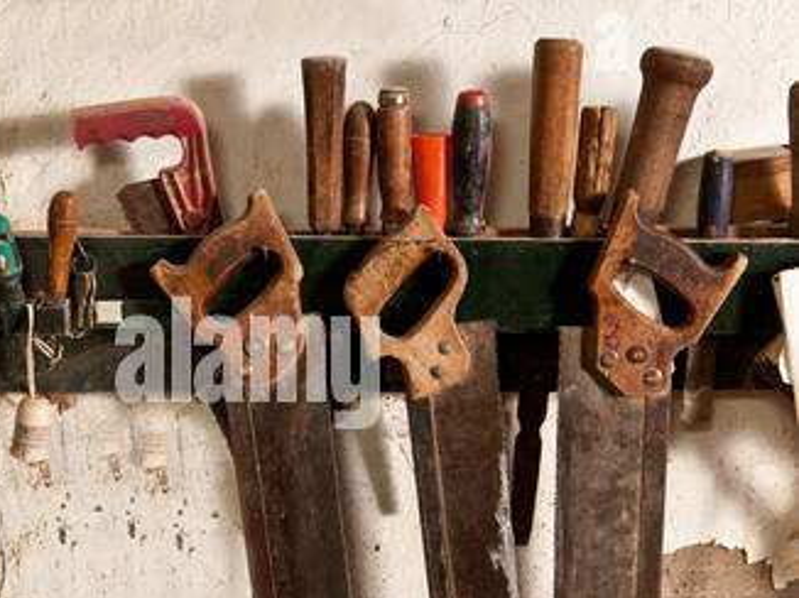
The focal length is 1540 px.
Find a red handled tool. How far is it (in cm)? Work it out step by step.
Location: (175, 182)
Edge pixels: (116, 104), (207, 231)
Size in the image = sqrt((207 - 116)^2 + (231 - 104)^2) = 156 px
True size ≈ 12.8 cm
Depth = focal length * true size / size in the image = 1540 * 12.8 / 156 = 126.4 cm
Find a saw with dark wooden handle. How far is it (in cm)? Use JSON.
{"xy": [280, 476], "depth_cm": 126.8}
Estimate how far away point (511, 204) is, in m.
1.31
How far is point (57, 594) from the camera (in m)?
1.39
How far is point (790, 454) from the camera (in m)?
1.36
